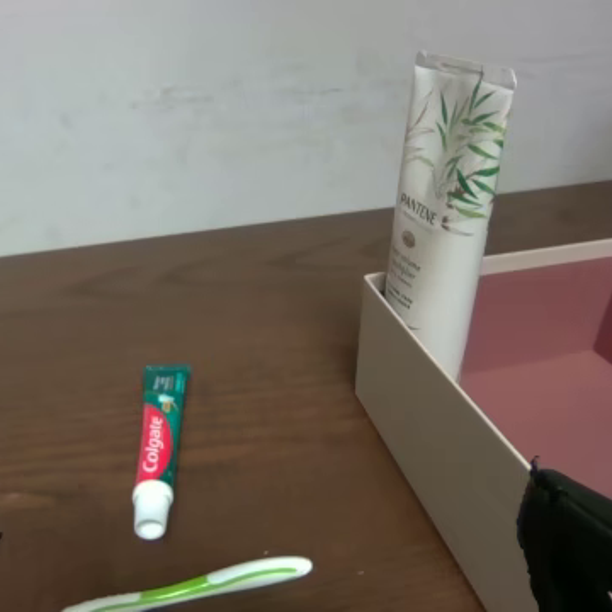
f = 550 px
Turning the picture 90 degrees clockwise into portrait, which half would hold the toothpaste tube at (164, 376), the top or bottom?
Top
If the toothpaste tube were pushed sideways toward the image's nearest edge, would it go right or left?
Left
